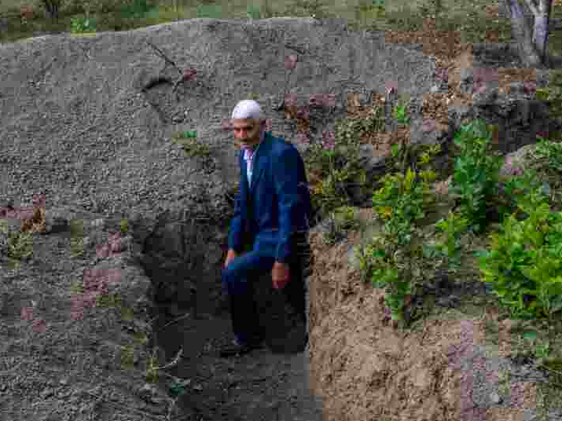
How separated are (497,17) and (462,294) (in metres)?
8.93

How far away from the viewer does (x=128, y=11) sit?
39.9 ft

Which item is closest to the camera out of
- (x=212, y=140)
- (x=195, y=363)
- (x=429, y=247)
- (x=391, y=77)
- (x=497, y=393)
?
(x=497, y=393)

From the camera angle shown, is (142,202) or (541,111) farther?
(541,111)

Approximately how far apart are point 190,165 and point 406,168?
183cm

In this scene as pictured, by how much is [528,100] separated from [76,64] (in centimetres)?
459

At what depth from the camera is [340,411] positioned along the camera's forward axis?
432 centimetres

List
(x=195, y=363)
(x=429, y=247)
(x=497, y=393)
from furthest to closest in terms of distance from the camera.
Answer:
1. (x=195, y=363)
2. (x=429, y=247)
3. (x=497, y=393)

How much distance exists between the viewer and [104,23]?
39.2 ft

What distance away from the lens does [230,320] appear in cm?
559

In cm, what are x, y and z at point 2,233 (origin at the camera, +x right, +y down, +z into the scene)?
(-185, 15, 471)

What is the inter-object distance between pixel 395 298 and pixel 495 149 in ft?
12.0

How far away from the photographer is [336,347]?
452 cm

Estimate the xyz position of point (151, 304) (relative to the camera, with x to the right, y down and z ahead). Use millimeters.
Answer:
(-838, 606, 4591)

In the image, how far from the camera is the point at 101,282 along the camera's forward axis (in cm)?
450

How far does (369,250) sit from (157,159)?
2.59 m

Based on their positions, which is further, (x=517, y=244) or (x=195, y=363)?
(x=195, y=363)

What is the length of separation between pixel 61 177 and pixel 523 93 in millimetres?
4644

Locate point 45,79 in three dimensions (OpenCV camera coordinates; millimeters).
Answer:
(-2307, -1285, 6921)

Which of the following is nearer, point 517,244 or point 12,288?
point 517,244

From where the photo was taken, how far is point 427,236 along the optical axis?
14.3 ft

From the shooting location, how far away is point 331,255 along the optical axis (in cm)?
478

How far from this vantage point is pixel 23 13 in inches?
527
